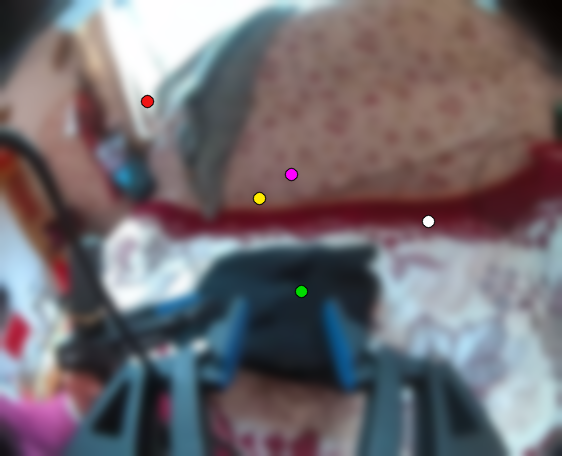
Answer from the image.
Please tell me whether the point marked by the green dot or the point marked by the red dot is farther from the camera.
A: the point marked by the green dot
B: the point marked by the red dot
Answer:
B
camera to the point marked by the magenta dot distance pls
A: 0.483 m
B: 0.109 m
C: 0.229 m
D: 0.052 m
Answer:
A
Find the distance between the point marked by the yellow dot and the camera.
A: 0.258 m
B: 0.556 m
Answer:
B
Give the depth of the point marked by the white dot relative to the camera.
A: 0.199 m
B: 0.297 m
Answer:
B
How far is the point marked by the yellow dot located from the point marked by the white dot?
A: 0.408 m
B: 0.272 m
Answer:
A
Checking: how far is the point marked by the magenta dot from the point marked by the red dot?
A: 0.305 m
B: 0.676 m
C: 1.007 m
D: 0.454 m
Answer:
C
